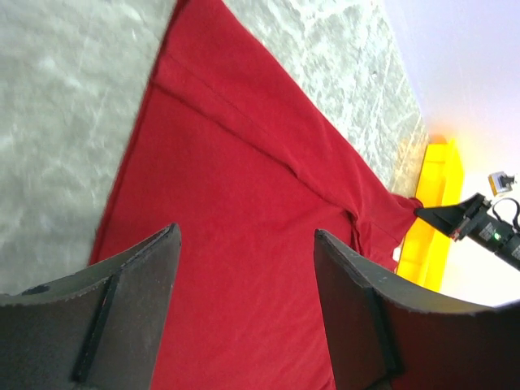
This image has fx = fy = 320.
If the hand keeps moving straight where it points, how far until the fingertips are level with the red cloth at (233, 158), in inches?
5 inches.

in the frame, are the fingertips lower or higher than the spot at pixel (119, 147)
Lower.

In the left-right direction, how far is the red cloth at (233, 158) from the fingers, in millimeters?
Left 18 millimeters.

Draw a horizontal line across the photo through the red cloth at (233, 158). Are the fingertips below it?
Yes.

